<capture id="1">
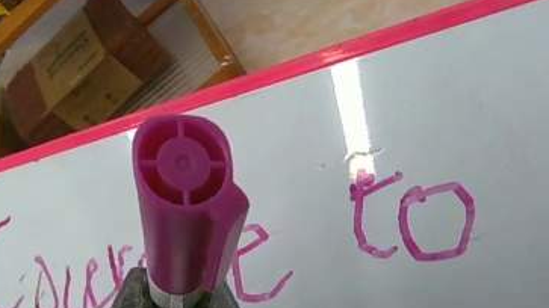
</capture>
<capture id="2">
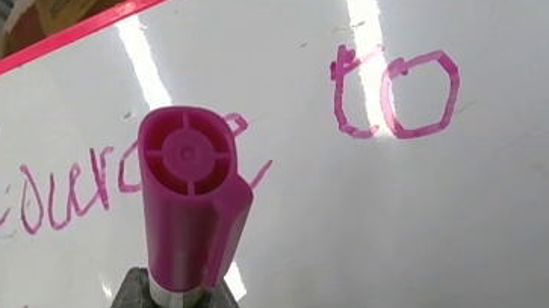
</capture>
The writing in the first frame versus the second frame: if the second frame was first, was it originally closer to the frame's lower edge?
no
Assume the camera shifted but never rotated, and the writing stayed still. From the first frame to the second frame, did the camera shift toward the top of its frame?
no
